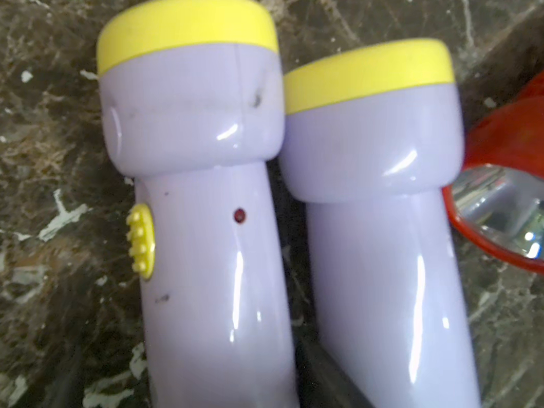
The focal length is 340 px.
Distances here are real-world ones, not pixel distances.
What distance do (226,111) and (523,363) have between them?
5.93 inches

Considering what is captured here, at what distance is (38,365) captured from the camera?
91mm

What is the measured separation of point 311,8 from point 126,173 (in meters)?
0.091

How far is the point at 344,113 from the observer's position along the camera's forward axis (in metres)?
0.084

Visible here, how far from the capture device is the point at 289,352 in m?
0.086

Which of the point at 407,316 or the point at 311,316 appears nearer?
the point at 407,316

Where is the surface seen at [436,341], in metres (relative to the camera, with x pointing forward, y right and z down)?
(0.098, 0.037, 0.030)

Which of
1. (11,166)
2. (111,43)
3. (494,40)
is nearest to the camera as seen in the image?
(111,43)

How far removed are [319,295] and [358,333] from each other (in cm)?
1.2

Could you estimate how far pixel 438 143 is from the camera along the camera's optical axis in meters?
0.091

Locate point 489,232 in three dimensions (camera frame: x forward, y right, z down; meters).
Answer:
(0.139, 0.070, 0.008)

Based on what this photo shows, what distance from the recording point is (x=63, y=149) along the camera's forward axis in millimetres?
92

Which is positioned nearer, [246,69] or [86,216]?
[246,69]

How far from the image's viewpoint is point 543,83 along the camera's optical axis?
0.137 metres

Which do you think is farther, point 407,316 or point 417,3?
point 417,3

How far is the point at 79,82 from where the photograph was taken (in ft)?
0.306

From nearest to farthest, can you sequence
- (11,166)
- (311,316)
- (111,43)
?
(111,43) < (11,166) < (311,316)

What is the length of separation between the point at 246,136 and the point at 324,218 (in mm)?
33

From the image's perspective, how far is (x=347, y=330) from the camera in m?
0.098

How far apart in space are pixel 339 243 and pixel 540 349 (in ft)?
0.368

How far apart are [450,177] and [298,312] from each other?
59mm

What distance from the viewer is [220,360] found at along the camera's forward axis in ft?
0.243

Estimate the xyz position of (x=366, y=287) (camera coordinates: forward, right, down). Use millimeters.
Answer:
(96, 21, 19)
